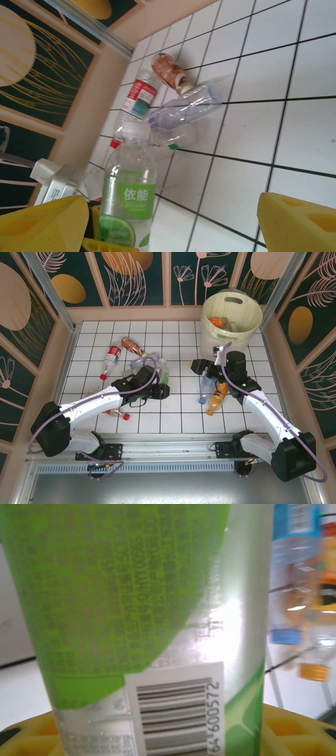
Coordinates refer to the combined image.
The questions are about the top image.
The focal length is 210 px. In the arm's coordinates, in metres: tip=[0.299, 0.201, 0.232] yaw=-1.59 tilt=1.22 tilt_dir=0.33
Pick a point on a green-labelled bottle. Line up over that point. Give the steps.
Green-labelled bottle: at (128, 205)
Going straight down, the gripper lands at: (313, 244)
Gap right in the picture: about -0.119 m
Gap up in the picture: about 0.035 m
Picture right, in the arm's axes = (cos(yaw), sin(yaw)) = (cos(-1.59), sin(-1.59)) = (-0.019, -1.000)
Picture up, in the arm's axes = (-sin(yaw), cos(yaw)) = (1.000, -0.019)
Move = gap right * picture right + gap up * picture up = -0.119 * (-0.019, -1.000) + 0.035 * (1.000, -0.019) = (0.037, 0.118) m
Goal = tip + move = (0.299, 0.201) + (0.037, 0.118) = (0.336, 0.319) m
Distance to move = sqrt(0.037^2 + 0.118^2) = 0.124 m
Lined up before the move (within 0.02 m)? 0.124 >= 0.02, so no
